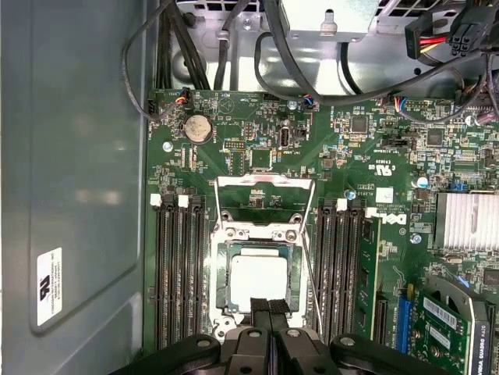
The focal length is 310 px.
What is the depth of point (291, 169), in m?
0.237
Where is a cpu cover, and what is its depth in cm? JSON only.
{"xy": [265, 177], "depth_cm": 23.7}
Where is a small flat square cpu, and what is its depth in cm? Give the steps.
Position in the image: (262, 283)
Opposite edges: (229, 283), (286, 285)
Size in pixels = √((286 − 229)² + (285 − 283)²) = 57 px
True size ≈ 4.3 cm
Distance = focal length × true size ÷ size in pixels = 310 × 4.3 ÷ 57 = 23.4 cm
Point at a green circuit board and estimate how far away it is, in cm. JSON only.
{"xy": [257, 125], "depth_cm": 23.6}
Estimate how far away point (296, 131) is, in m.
0.228
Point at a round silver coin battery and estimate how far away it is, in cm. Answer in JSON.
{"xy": [198, 126], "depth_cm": 23.1}
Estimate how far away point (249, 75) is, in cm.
24.8
